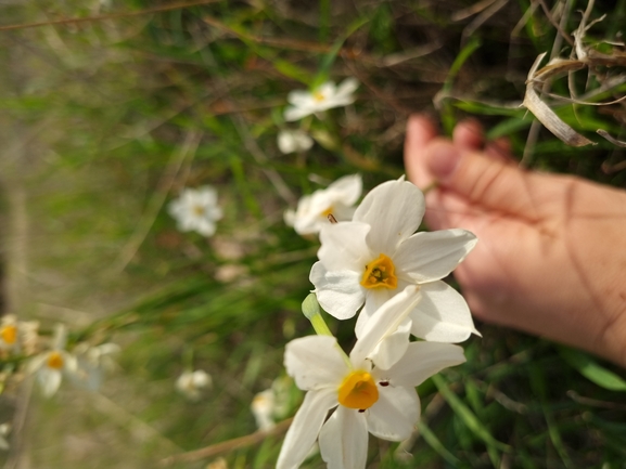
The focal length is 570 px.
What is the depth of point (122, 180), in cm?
37.4
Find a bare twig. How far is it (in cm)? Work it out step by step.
Pixel: (156, 200)
Opposite edges: (116, 273), (196, 130)
Span in the image = √((196 − 116)² + (273 − 130)²) = 164 px
True span ≈ 9.4 cm
Distance from the camera = focal length × true span / span in the image = 570 × 9.4 / 164 = 32.7 cm
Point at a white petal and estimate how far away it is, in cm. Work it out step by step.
Pixel: (421, 363)
Opposite edges: (377, 378), (461, 348)
Span in the image = √((461 − 377)² + (378 − 348)²) = 89 px
True span ≈ 2.0 cm
Distance from the camera = focal length × true span / span in the image = 570 × 2.0 / 89 = 12.8 cm
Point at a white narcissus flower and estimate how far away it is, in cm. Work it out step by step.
Pixel: (394, 263)
Opposite edges: (329, 224), (476, 333)
Span in the image = √((476 − 329)² + (333 − 224)²) = 183 px
True span ≈ 4.2 cm
Distance from the camera = focal length × true span / span in the image = 570 × 4.2 / 183 = 13.1 cm
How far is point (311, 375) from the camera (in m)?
0.124
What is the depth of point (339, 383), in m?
0.128
